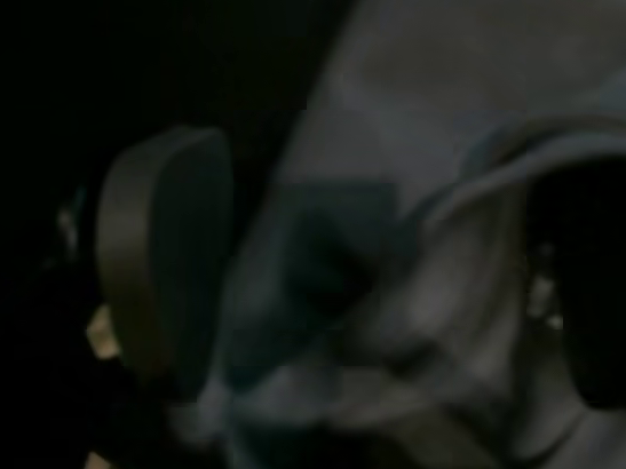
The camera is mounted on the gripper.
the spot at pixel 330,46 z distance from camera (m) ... 0.148
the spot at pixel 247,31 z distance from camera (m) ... 0.154
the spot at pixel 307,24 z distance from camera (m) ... 0.150
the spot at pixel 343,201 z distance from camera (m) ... 0.141
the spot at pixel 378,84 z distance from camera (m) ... 0.141
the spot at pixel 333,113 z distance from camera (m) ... 0.148
